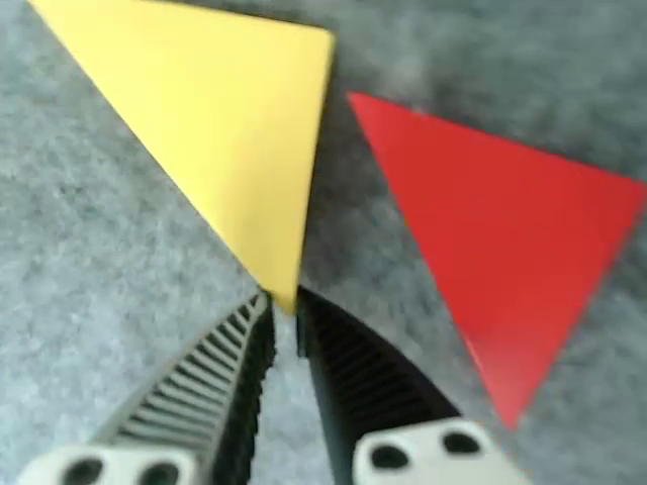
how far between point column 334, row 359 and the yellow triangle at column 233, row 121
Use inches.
Estimated: 2.4in.
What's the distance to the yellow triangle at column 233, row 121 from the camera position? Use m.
Depth: 0.112m.
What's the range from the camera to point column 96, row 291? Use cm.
That's 14.2cm.
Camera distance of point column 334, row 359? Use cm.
Around 9.8cm.
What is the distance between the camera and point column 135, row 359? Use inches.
5.8in or so.
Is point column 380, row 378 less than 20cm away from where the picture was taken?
yes
